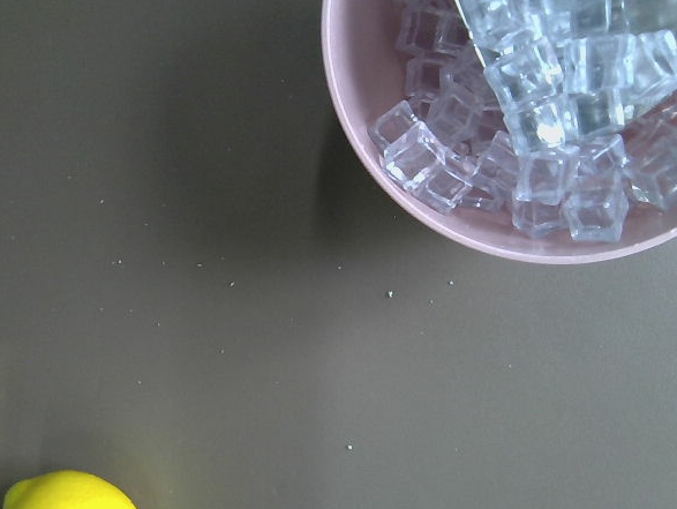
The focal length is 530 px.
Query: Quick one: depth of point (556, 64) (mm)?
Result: 232
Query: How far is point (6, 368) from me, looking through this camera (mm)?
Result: 348
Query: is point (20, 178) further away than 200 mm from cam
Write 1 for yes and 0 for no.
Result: 1
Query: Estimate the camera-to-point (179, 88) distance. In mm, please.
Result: 333
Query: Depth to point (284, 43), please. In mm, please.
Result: 328
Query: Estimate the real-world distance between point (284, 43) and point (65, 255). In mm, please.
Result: 195
